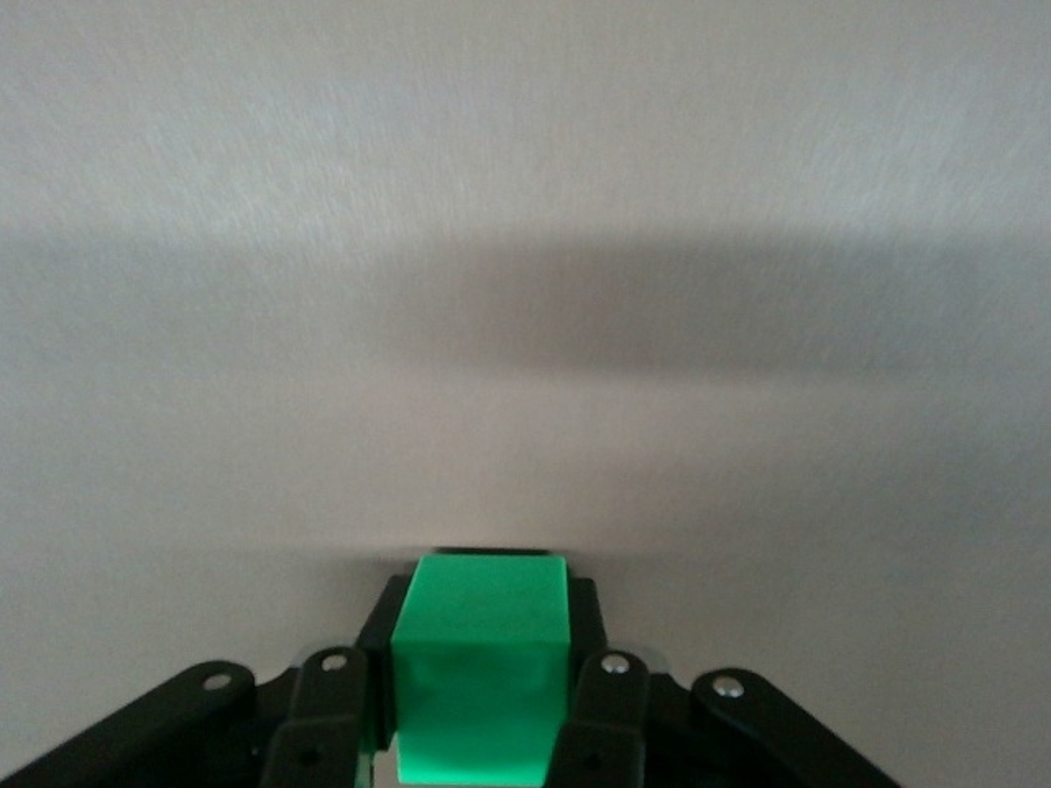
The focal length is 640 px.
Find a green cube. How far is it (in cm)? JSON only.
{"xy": [483, 667], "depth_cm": 12.6}
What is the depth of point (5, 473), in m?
0.15
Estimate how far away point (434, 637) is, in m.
0.13
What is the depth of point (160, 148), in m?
0.13
